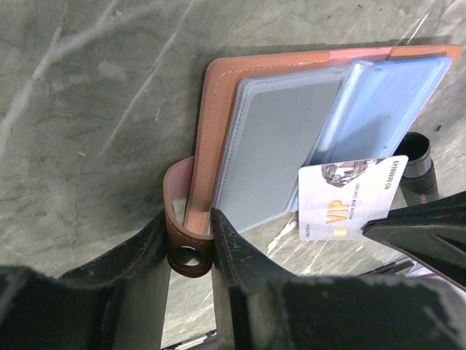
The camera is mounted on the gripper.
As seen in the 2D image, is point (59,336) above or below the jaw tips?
below

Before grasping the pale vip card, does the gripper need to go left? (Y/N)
N

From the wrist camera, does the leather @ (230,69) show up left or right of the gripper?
right

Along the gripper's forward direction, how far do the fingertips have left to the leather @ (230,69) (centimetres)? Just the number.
1.8

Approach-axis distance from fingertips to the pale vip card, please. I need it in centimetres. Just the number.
2.8

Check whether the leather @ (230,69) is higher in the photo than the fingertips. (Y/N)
Y

